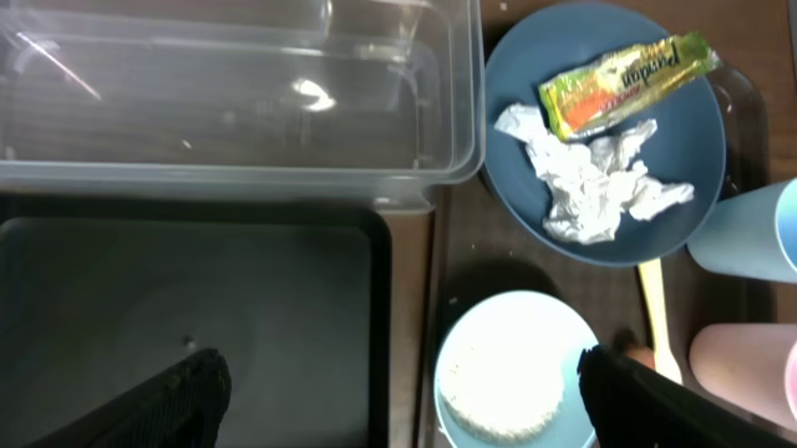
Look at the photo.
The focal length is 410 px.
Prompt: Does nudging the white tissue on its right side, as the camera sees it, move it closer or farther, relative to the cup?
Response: farther

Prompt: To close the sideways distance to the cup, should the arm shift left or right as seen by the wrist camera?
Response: right

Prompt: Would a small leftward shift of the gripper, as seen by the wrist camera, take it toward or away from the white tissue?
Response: away from

